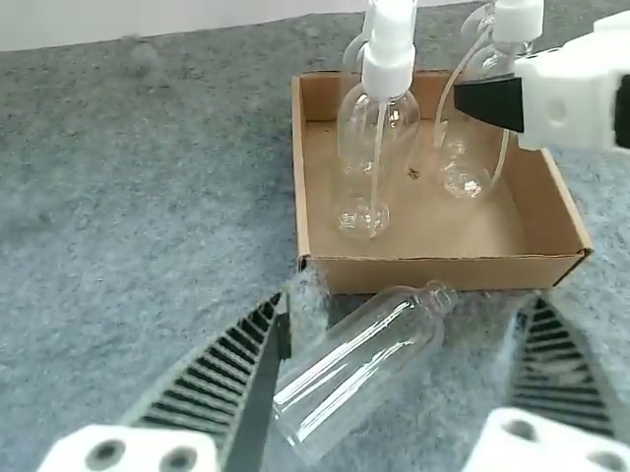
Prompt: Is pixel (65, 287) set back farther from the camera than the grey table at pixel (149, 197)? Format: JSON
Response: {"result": false}

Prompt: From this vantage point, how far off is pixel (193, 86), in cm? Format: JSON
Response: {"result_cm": 36.2}

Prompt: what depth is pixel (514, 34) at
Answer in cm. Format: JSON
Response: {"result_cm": 22.2}

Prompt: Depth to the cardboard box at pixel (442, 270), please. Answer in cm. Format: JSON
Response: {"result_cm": 24.0}

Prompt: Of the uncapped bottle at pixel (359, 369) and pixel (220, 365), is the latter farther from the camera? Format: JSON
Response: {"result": false}

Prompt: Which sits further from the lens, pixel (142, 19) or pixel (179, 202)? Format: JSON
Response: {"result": "pixel (142, 19)"}

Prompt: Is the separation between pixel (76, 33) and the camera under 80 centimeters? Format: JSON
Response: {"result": true}

